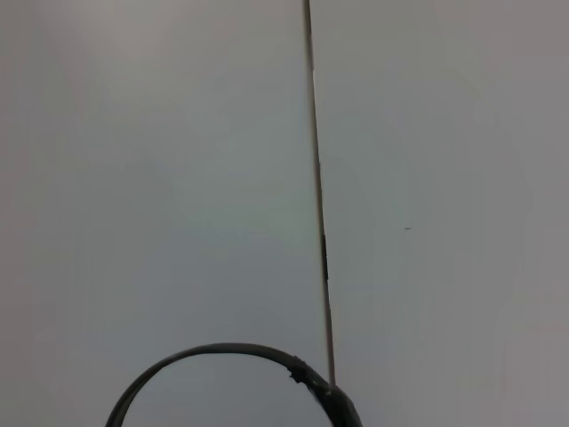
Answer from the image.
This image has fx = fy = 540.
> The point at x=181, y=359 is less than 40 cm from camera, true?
no
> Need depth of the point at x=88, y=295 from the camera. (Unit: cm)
Roughly 54.6 cm from the viewpoint.
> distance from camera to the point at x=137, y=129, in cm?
It's 54.3 cm away.
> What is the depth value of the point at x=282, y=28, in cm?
Depth: 51.4 cm.
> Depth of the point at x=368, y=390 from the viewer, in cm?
That's 47.6 cm.
